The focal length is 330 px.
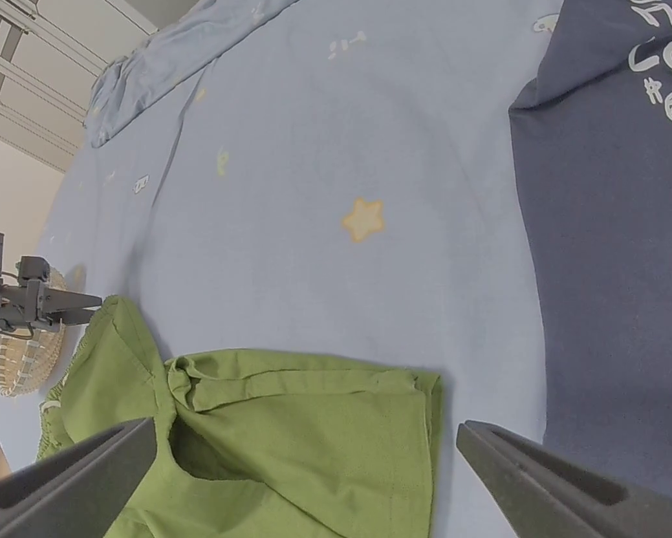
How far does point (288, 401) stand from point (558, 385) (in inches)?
6.21

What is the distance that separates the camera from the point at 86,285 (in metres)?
0.49

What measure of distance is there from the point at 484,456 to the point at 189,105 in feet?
2.06

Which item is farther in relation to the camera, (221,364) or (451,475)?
(221,364)

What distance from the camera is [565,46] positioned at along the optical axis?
7.16 inches

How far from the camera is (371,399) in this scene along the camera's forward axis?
179 millimetres

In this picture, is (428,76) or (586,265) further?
(428,76)

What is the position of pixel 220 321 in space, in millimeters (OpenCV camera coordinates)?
(-100, 46, 280)

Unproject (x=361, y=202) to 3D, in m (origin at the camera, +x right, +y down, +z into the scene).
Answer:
(0.020, -0.050, 0.249)

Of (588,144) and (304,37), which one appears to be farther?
(304,37)

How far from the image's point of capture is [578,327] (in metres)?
0.15

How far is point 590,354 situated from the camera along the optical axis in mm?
139

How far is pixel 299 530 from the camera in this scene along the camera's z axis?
0.573 feet

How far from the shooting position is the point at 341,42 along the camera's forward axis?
34.6 centimetres

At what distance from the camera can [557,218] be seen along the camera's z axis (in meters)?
0.17

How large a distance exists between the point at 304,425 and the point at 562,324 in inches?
6.17

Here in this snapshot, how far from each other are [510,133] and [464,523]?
9.25 inches

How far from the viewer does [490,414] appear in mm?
158

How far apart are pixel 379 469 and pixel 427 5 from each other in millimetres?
414

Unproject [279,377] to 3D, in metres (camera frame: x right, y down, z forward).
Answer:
(-0.036, 0.072, 0.215)

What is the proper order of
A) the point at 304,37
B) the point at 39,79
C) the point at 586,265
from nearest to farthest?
1. the point at 586,265
2. the point at 304,37
3. the point at 39,79

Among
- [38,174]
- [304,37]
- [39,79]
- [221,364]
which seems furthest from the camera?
[38,174]

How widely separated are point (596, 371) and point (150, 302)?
15.83 inches
